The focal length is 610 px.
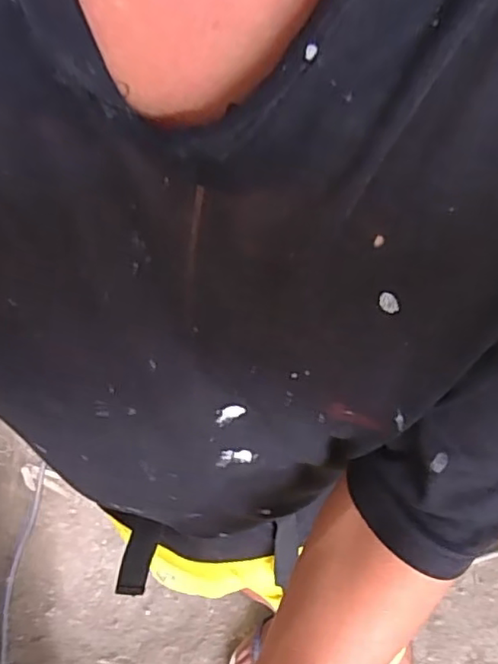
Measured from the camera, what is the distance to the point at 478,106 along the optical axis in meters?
0.176

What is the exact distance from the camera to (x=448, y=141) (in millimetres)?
180

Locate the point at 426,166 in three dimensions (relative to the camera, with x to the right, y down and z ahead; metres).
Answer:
(0.051, -0.043, 0.183)

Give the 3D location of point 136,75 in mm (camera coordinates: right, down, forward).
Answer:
(-26, -60, 185)

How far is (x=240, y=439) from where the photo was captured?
328 mm

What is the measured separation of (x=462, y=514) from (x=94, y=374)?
0.193m

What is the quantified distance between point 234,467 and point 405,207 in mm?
198

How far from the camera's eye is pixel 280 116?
18.1 cm

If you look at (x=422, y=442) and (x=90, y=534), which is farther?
(x=90, y=534)

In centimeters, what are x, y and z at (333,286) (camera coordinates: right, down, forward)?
(2.9, -1.2, 21.3)

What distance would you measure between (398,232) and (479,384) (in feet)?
0.288

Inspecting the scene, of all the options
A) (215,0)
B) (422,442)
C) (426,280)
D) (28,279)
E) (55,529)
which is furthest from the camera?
(55,529)

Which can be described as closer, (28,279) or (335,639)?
(28,279)

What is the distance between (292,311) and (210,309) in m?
0.031

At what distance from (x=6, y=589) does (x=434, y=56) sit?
148.1 centimetres

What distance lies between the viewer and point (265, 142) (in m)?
0.183

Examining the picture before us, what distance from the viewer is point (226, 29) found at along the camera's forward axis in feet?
0.579

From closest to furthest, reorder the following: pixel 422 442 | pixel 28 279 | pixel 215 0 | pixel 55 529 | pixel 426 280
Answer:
pixel 215 0 < pixel 426 280 < pixel 28 279 < pixel 422 442 < pixel 55 529

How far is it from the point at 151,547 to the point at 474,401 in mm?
361

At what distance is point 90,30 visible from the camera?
0.176 meters

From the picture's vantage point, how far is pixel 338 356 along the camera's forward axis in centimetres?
24.0

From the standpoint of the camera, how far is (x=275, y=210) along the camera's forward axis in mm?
195
